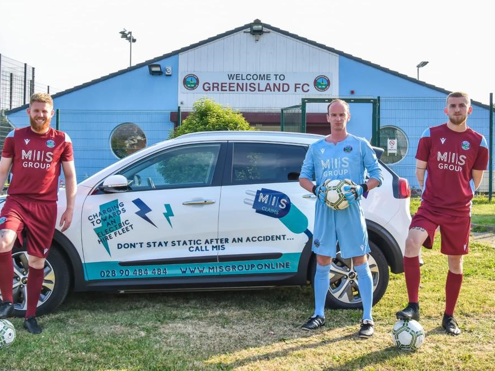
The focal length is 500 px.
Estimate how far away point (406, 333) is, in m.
3.67
